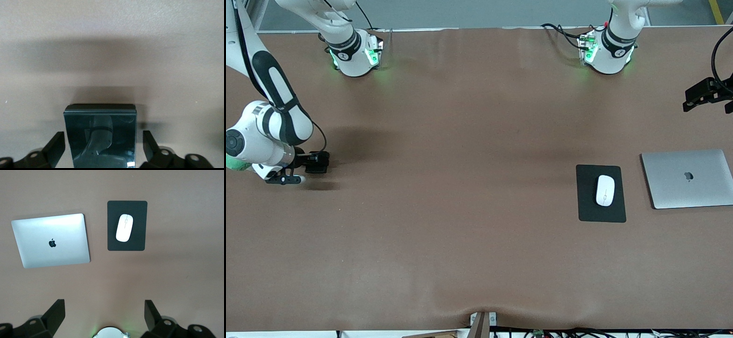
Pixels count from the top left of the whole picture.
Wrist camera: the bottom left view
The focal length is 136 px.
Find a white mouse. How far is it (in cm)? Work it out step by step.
Position in the image: (125, 227)
Edge pixels: (122, 241), (127, 214)
Span in the image = sqrt((127 - 122)^2 + (241 - 214)^2) = 27 px
Actual span: about 11.1 cm
Depth = focal length * actual span / span in the image = 136 * 11.1 / 27 = 55.9 cm
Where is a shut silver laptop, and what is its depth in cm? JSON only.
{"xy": [53, 245], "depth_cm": 58.4}
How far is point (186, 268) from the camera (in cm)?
63.0
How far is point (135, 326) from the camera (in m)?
0.710
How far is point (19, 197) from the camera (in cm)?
54.1
